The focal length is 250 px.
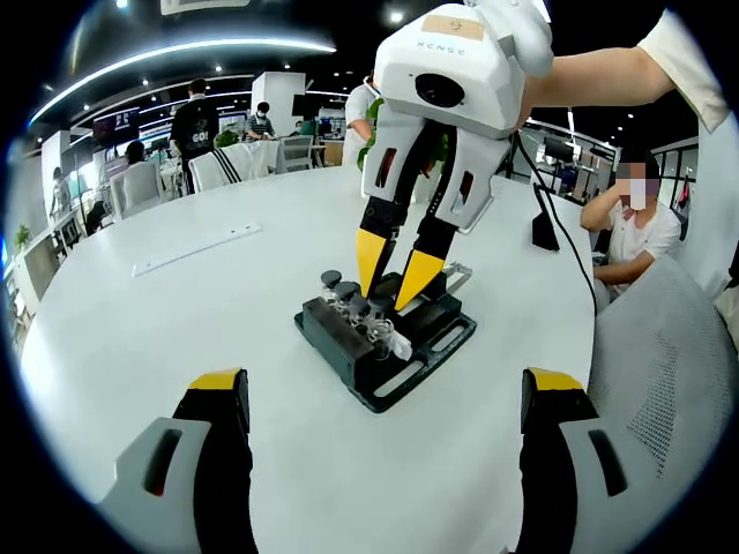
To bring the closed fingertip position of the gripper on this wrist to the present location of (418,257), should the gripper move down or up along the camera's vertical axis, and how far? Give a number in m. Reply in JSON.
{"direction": "up", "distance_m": 0.065}

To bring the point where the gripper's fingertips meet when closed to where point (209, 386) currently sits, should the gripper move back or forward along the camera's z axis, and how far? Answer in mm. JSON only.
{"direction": "back", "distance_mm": 44}

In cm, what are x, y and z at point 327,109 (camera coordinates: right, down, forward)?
(-128.8, -389.7, 495.4)

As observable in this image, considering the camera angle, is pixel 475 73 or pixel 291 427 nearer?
pixel 475 73

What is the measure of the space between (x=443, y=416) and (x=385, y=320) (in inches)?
3.70

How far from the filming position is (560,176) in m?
3.58

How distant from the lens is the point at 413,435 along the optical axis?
5.90 inches

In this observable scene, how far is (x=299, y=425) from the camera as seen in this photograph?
150mm

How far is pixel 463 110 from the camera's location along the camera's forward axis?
0.317 ft

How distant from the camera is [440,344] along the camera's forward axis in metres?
0.23

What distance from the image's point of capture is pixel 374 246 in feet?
0.52

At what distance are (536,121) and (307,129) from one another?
5.24 metres

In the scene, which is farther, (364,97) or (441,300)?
(364,97)

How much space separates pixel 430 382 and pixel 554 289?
29.3 cm

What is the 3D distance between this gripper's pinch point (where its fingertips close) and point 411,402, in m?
0.08

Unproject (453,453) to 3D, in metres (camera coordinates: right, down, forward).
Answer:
(0.054, 0.136, 0.135)

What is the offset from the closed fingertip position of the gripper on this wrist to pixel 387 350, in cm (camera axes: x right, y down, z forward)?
(0.2, 0.6, 7.0)

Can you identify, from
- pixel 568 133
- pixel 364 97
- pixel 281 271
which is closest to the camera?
pixel 281 271

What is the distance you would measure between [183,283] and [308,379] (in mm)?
268

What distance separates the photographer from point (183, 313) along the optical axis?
23.2 centimetres

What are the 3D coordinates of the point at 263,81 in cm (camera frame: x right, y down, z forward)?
(-239.8, -386.1, 349.2)

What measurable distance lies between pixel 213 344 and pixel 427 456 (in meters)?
0.23

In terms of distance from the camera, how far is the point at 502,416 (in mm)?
159

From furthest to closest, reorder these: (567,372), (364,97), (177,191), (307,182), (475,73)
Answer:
1. (177,191)
2. (364,97)
3. (307,182)
4. (567,372)
5. (475,73)

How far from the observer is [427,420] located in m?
0.16

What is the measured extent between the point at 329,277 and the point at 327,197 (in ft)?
1.68

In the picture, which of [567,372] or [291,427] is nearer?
[291,427]
